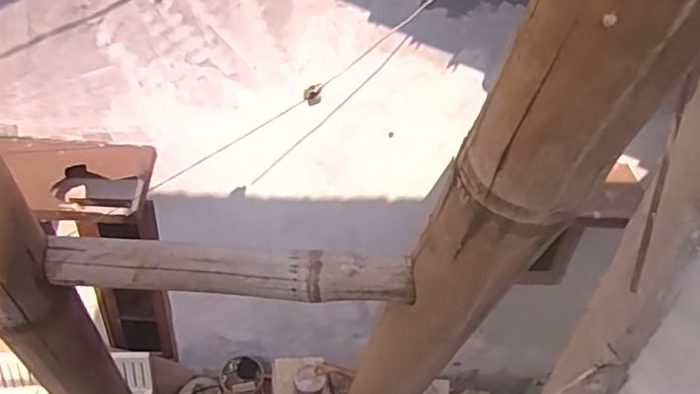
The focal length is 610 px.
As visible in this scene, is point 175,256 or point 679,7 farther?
point 175,256

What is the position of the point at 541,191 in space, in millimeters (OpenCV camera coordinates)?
(89, -3, 285)

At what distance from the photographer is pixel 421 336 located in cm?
47.0

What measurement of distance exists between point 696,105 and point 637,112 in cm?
55.2

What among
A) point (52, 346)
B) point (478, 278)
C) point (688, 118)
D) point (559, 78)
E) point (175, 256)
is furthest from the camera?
point (688, 118)

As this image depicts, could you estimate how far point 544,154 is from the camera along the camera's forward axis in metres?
0.26

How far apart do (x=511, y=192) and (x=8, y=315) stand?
352 millimetres

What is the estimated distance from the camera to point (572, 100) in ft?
0.77

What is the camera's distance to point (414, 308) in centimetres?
45.2

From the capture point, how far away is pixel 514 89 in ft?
0.84

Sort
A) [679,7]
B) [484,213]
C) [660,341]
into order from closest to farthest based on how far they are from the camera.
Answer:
[679,7] → [484,213] → [660,341]

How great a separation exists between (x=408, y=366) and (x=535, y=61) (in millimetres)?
347

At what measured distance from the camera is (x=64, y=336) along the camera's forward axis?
48.5 cm

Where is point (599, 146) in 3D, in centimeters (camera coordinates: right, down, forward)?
(10.3, -2.1, 25.4)

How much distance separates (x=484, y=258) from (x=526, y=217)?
50 mm

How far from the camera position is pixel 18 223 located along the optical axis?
0.38 m

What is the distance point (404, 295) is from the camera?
1.434 feet

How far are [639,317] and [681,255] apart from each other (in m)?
0.12

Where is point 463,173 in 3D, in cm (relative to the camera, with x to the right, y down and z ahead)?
(5.9, -1.2, 31.9)

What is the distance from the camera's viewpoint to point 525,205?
0.972 ft

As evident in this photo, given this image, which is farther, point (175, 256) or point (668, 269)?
point (668, 269)

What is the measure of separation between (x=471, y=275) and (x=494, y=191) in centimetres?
8.7

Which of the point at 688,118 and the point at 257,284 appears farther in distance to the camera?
the point at 688,118
